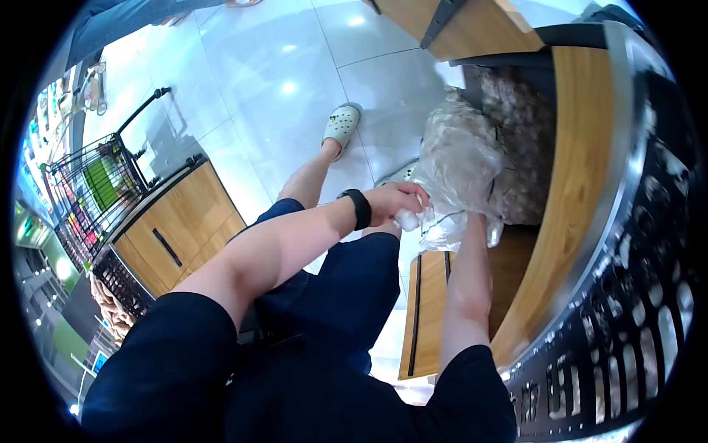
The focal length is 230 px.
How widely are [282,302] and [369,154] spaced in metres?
0.734

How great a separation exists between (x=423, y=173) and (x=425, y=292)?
74.9 cm

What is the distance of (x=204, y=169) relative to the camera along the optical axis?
1114 mm

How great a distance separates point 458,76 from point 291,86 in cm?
67.8

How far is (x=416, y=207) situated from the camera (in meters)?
0.371

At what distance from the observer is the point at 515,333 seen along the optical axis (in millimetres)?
269

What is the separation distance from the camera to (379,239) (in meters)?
0.648

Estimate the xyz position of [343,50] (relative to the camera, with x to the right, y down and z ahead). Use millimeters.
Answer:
(-58, -651, 677)

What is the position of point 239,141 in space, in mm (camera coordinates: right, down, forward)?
(-640, -430, 1035)

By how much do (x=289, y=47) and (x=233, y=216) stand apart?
1054 mm

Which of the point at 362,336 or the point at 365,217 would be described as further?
the point at 362,336

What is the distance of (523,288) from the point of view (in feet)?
0.848

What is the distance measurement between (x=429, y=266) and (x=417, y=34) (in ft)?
3.380

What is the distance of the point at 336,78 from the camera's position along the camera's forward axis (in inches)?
30.00

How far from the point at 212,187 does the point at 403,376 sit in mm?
1432

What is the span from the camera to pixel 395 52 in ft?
2.094

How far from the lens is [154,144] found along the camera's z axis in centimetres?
119.7

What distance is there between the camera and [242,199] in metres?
1.275

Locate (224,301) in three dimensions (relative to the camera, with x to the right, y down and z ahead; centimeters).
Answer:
(-13.1, 7.8, 18.4)
